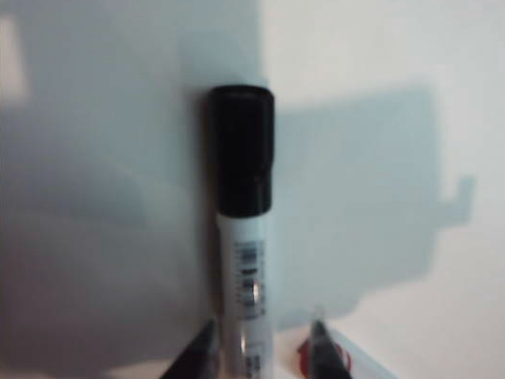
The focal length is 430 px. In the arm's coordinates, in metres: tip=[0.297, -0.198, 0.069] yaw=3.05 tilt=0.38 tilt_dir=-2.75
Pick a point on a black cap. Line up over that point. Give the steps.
Black cap: pixel (241, 108)
Going straight down, the gripper lands at: (244, 279)
Gap right in the image: about 0.000 m
Gap up in the image: about 0.046 m
Image right, in the arm's axes = (cos(yaw), sin(yaw)) = (cos(3.05), sin(3.05)) = (-0.996, 0.091)
Image up, in the arm's axes = (-sin(yaw), cos(yaw)) = (-0.091, -0.996)
Move = gap right * image right + gap up * image up = 0.000 * (-0.996, 0.091) + 0.046 * (-0.091, -0.996) = (-0.004, -0.046) m
Target = tip + move = (0.297, -0.198) + (-0.004, -0.046) = (0.293, -0.244) m
Distance to move = sqrt((-0.004)^2 + (-0.046)^2) = 0.046 m
Lined up before moving (within 0.02 m)? 0.046 >= 0.02, so no
